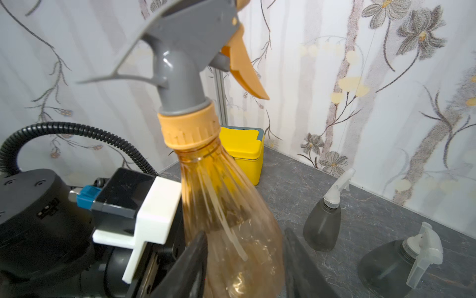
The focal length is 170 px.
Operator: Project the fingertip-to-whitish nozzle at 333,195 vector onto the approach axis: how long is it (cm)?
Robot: Roughly 22.4 cm.
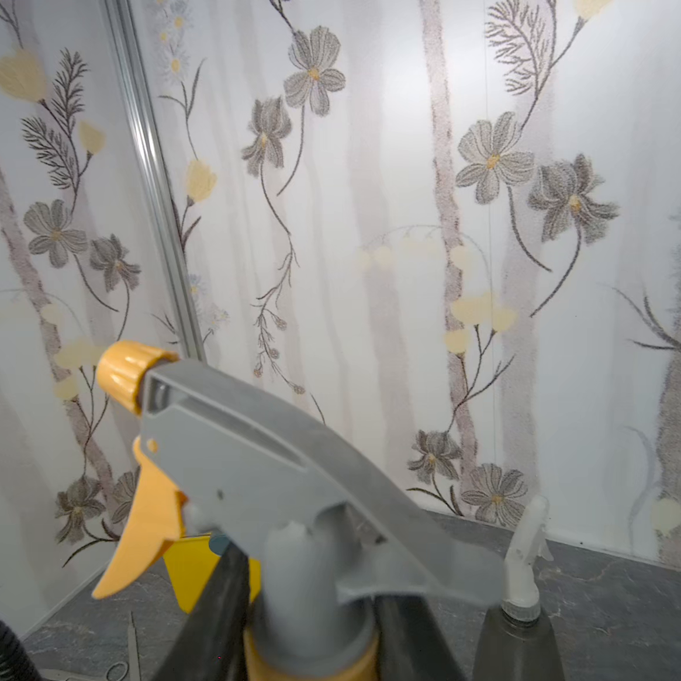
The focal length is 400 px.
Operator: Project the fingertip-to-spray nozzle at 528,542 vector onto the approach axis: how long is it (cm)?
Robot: Roughly 16.4 cm.
